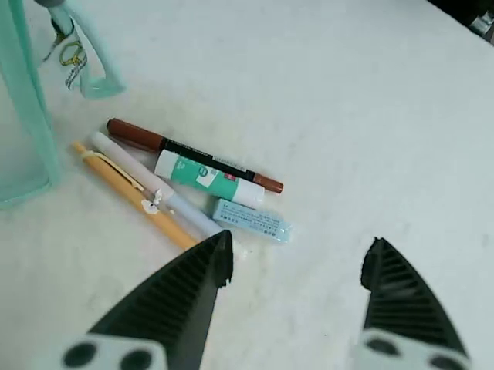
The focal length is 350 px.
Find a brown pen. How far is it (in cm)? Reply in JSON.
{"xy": [186, 150], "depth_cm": 25.7}
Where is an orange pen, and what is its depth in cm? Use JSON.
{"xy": [127, 189], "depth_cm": 24.5}
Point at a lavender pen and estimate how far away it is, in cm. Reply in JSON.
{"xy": [166, 200], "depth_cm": 25.0}
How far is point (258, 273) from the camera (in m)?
0.264
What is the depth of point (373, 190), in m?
0.300
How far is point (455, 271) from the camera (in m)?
0.303
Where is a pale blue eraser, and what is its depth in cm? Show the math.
Position in the image: (251, 220)
Edges: (212, 206), (289, 232)
Span in pixels = sqrt((289 - 212)**2 + (232 - 206)**2) = 81 px
Actual span ~ 6.4 cm
Depth = focal length * actual span / span in pixels = 350 * 6.4 / 81 = 27.7 cm
